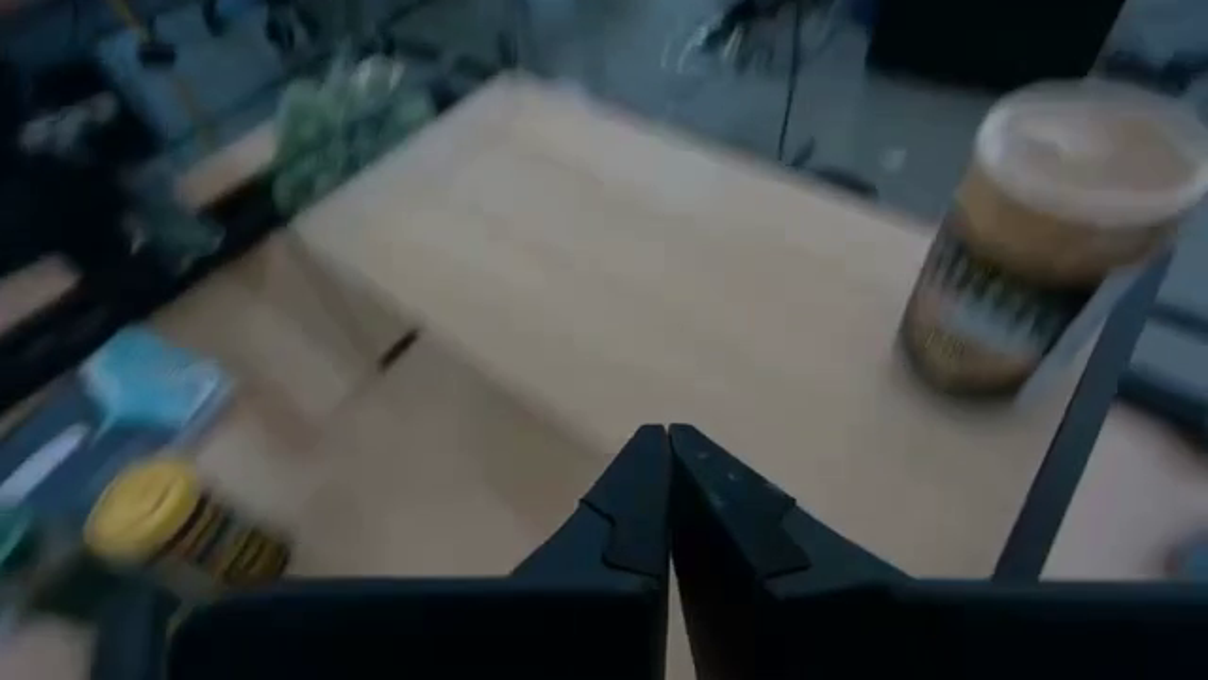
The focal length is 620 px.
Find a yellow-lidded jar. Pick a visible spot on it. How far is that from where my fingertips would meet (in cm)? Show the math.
Where the fingertips would meet: pixel (669, 447), depth: about 10.9 cm
Yellow-lidded jar: pixel (161, 527), depth: about 31.0 cm
Forward = object depth - fingertip depth = 31.0 - 10.9 = 20.1 cm
Right of the fingertips: about -23.9 cm
Down from the fingertips: about 7.6 cm
Total distance = sqrt(forward^2 + right^2 + down^2) = sqrt(20.1^2 + (-23.9)^2 + 7.6^2) = 32.1 cm
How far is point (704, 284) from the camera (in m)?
0.313
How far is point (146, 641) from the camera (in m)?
0.299
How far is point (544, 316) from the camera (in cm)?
31.2
